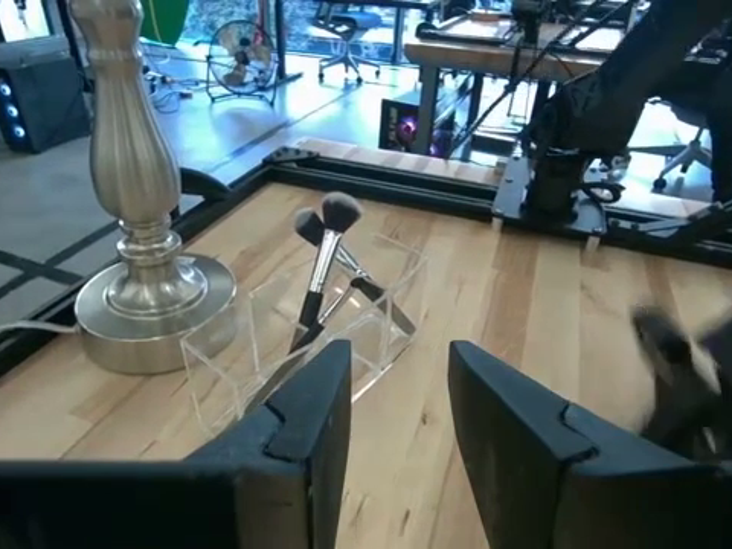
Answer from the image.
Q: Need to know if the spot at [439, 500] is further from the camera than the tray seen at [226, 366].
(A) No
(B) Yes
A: A
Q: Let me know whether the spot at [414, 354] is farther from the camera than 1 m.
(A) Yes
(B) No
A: B
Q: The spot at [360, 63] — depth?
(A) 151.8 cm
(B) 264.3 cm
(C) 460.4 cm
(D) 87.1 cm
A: C
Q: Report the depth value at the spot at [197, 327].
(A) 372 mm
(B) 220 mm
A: A
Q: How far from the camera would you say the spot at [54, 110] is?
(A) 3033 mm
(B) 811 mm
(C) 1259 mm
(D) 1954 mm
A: A
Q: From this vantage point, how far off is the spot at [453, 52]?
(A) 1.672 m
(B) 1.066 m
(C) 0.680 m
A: A
